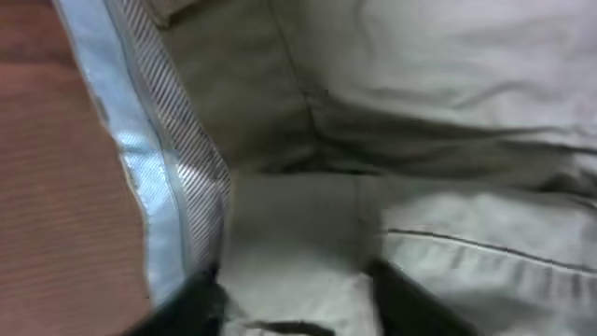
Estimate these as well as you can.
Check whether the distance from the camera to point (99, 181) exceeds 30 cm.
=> Nope
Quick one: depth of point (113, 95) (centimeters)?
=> The depth is 10.1 cm.
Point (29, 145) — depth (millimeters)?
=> I'd estimate 112 mm.
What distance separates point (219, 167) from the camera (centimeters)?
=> Roughly 11.8 cm.
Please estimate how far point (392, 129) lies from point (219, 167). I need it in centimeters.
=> That's roughly 7.0 cm.
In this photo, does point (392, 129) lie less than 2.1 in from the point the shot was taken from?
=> Nope
